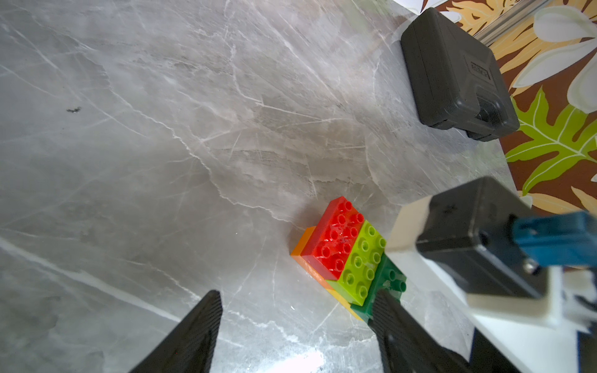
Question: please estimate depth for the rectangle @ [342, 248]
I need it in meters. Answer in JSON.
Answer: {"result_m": 0.178}

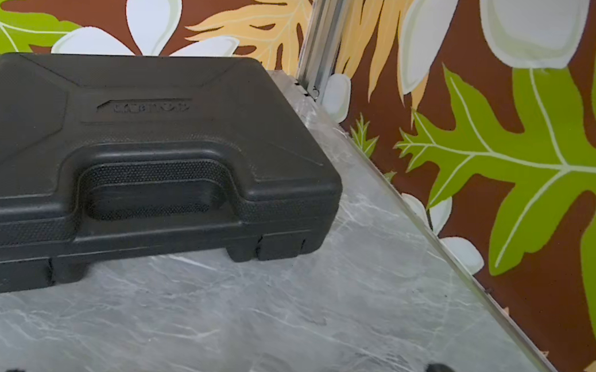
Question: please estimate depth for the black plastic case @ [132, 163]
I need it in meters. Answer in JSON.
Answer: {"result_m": 0.220}

